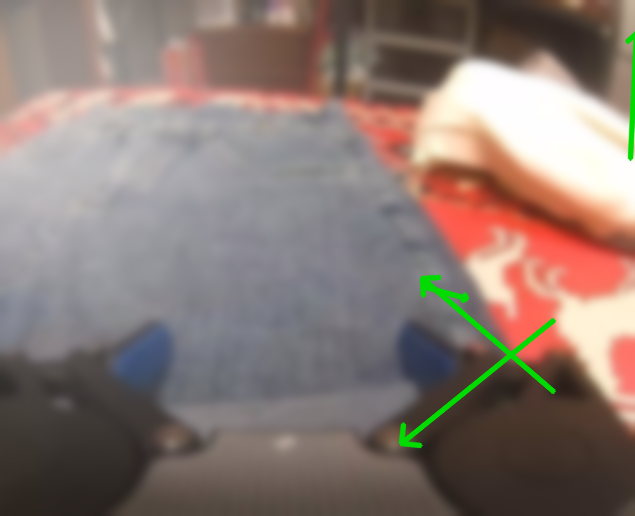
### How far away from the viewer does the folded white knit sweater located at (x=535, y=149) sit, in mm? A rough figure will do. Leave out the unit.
231

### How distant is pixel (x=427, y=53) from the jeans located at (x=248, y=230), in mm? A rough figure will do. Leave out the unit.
1485

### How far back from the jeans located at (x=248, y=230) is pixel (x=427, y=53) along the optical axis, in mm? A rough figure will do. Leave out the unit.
1128

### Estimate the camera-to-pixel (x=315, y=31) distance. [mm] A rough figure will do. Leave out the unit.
1235

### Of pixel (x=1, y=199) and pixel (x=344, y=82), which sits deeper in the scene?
pixel (x=344, y=82)

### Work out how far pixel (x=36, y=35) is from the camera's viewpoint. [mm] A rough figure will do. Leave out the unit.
1741

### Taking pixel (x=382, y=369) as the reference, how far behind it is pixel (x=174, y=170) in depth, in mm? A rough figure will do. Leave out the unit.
113

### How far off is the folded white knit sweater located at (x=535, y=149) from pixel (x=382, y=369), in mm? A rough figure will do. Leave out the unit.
198

